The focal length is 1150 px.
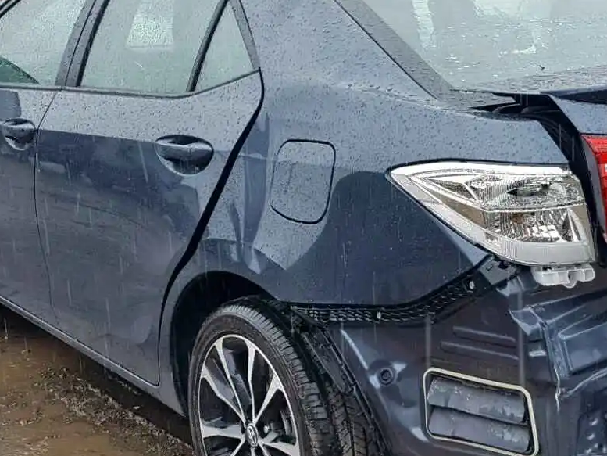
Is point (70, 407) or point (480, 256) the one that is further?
point (70, 407)

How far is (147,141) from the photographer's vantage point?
3.31m

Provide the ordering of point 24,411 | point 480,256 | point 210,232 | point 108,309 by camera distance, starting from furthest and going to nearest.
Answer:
point 24,411 → point 108,309 → point 210,232 → point 480,256

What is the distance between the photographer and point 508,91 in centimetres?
248

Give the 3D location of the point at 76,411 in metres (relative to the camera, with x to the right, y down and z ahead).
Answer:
(-0.83, 0.67, 4.25)

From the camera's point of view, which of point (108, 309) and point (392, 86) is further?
point (108, 309)

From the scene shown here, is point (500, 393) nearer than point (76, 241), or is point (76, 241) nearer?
point (500, 393)

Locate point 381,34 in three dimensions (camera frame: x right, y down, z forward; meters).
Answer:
(0.20, -0.48, 2.86)

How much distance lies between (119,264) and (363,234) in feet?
3.67

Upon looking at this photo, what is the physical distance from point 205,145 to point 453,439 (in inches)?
41.7

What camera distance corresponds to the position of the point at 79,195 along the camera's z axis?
3.64m

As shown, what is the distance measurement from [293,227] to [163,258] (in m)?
0.60

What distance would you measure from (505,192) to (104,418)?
7.38 feet

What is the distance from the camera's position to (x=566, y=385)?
2401mm

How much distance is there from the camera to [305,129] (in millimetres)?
2819

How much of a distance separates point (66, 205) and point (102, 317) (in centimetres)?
38

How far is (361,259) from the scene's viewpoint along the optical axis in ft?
8.63

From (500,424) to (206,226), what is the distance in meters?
1.00

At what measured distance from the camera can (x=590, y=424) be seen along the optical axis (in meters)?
2.44

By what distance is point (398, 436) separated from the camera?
2675 mm

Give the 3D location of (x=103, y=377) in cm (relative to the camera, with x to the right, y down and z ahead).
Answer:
(-78, 59, 458)

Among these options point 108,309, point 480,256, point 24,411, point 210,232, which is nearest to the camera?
point 480,256

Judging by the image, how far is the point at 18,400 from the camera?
4387mm
